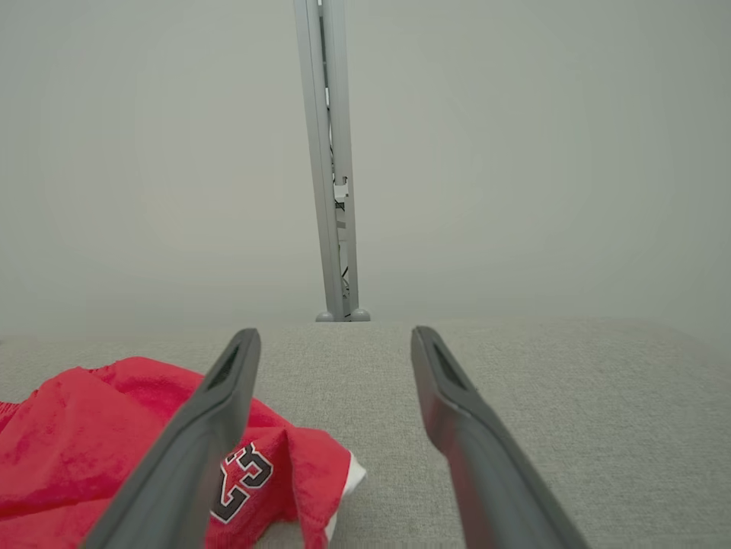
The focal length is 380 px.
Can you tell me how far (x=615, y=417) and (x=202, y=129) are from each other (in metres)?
0.695

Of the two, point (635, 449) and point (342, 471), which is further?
point (635, 449)

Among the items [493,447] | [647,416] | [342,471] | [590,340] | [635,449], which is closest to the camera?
[493,447]

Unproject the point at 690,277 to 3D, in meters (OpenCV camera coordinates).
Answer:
(0.596, 0.006, 0.730)

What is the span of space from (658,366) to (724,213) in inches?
20.05

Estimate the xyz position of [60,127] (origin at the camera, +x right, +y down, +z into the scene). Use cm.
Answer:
(-55.3, -26.9, 63.8)

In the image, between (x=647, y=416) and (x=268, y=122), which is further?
(x=268, y=122)

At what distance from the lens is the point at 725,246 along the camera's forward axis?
705 mm

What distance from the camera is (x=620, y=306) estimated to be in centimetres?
75.7

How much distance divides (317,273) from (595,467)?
568 mm

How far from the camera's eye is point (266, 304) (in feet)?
2.505

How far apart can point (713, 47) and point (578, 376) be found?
1.949 feet

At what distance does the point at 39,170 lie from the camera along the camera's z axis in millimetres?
664

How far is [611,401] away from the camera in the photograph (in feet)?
1.015

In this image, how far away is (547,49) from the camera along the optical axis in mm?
607

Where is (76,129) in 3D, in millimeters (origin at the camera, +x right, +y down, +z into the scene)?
(-522, -265, 641)

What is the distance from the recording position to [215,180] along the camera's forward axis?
676mm

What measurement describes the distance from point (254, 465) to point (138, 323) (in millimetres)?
746

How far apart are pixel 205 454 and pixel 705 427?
36.2 cm

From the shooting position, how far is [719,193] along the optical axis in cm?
67.2

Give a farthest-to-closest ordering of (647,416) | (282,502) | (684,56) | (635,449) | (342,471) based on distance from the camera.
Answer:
1. (684,56)
2. (647,416)
3. (635,449)
4. (282,502)
5. (342,471)

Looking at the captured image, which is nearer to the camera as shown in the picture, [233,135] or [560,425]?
[560,425]

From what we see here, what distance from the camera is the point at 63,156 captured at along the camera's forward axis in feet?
2.153
